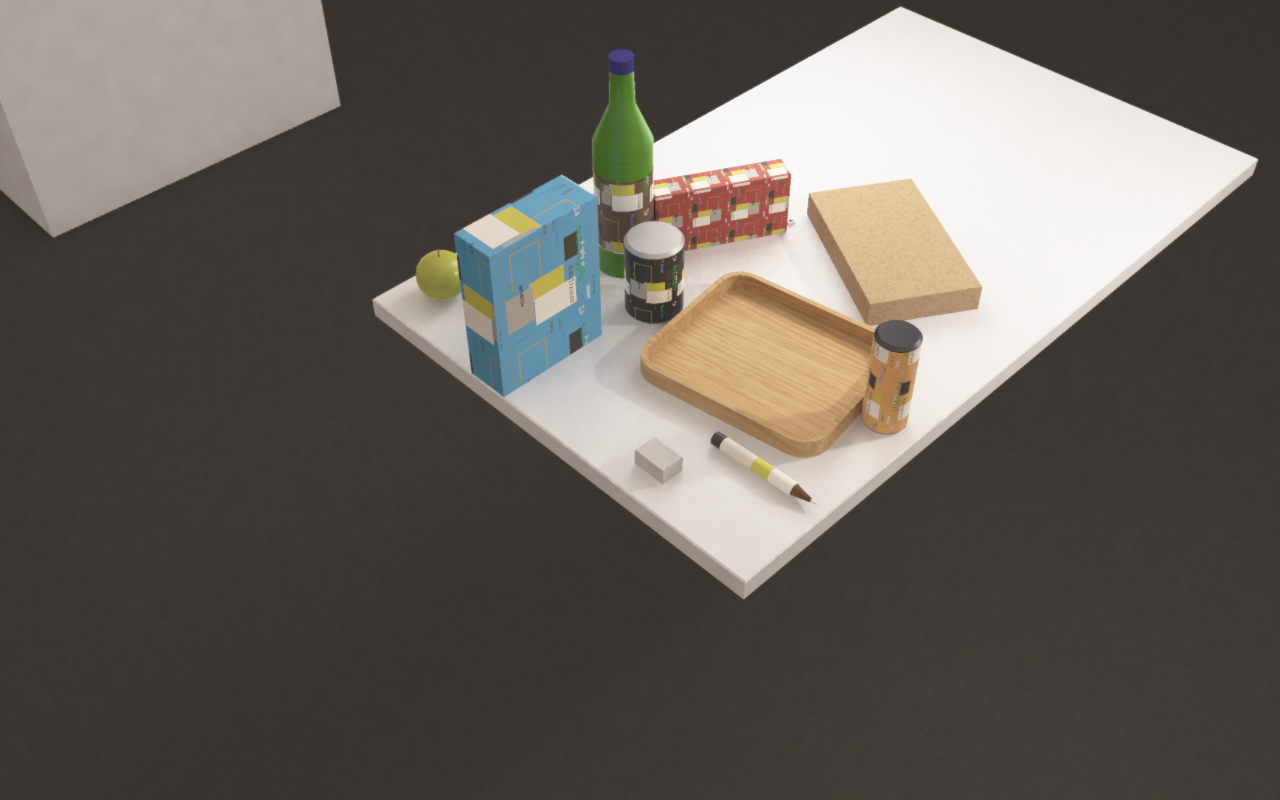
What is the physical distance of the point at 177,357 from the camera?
2604 mm

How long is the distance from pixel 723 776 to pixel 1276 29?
266.6 cm

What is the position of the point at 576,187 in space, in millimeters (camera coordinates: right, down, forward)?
(-72, -242, 1526)

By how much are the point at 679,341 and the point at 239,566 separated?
98.7 centimetres

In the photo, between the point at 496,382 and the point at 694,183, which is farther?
the point at 694,183

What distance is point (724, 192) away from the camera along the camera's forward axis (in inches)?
68.17

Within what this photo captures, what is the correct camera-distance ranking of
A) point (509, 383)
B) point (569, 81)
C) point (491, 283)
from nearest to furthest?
point (491, 283), point (509, 383), point (569, 81)

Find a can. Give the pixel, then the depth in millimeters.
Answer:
(654,272), 1611 millimeters

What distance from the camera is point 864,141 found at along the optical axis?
6.451ft

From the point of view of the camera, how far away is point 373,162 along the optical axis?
3082 mm

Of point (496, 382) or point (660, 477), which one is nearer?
point (660, 477)

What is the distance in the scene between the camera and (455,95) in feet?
10.79

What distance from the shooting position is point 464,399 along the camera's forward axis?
251.4cm

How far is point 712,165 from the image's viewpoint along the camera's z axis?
75.75 inches

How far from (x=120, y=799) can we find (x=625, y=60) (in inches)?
49.91

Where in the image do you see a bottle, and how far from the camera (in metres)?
(621, 165), 1.618 metres

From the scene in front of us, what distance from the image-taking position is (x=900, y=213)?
1.78m

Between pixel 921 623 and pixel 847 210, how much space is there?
72.6 centimetres

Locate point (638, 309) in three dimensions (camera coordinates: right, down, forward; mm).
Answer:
(-2, -112, 1659)
